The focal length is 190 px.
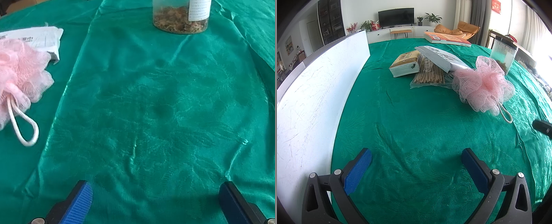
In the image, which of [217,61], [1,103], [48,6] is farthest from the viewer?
[48,6]

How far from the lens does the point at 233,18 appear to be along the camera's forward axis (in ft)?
0.932

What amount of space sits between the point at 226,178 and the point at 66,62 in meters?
0.218

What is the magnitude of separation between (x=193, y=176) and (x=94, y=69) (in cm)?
15.2

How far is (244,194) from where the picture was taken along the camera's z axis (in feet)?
0.348

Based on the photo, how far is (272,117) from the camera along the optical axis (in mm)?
143

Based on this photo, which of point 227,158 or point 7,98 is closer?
point 227,158

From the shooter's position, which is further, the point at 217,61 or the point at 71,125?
the point at 217,61

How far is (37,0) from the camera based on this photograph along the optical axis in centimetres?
213.1

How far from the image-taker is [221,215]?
0.100 meters

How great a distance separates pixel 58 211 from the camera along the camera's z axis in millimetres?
78

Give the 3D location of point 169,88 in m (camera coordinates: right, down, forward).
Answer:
(0.029, -0.022, 0.177)

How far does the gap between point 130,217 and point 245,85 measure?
0.160 metres

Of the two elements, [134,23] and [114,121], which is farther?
[134,23]

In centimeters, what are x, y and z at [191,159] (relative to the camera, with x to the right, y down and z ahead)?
(3.8, 3.3, 12.9)

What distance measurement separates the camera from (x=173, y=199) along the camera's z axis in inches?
4.41

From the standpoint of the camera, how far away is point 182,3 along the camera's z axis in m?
0.215

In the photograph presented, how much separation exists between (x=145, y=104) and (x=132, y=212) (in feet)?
0.299

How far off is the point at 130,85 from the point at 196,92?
0.063 metres

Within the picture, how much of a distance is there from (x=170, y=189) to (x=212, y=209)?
30 millimetres

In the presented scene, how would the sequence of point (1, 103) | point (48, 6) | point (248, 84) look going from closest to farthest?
point (1, 103) → point (248, 84) → point (48, 6)

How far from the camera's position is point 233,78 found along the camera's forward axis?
18.0cm

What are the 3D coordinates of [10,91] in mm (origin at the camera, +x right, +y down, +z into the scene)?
(-112, -20, 143)
